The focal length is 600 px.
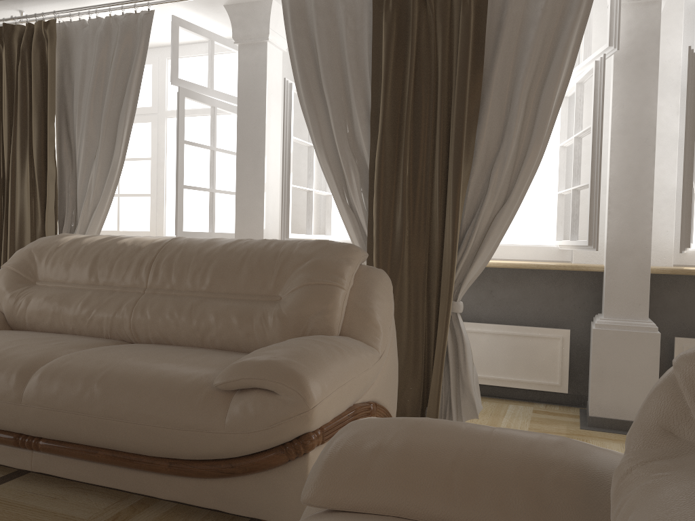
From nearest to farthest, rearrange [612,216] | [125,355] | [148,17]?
[125,355] → [612,216] → [148,17]

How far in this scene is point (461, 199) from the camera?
276 centimetres

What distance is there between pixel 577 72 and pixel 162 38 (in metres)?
2.81

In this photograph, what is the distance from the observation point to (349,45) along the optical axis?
3.03m

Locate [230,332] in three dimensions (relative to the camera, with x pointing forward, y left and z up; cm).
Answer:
(232, 45, -28)

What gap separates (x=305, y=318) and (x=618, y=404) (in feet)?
5.57

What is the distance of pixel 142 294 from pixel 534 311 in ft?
7.04

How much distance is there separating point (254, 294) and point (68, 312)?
0.87 meters

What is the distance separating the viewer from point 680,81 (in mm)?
3167

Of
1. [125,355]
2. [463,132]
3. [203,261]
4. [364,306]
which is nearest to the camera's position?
[125,355]

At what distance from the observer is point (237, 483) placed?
5.82 feet

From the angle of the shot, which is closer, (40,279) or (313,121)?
(40,279)

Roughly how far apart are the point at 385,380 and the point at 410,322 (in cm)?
60

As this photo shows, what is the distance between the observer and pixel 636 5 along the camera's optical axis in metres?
2.90

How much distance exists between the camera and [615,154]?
2952 mm

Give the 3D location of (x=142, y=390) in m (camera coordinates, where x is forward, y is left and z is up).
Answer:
(1.87, 0.64, -0.40)

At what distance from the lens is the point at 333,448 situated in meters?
1.07

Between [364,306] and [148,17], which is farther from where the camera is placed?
[148,17]

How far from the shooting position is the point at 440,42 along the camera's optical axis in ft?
9.24

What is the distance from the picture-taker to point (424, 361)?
294cm

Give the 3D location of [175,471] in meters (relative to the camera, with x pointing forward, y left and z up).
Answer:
(1.82, 0.52, -0.64)

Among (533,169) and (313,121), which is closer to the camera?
(533,169)

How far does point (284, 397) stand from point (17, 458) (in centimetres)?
109
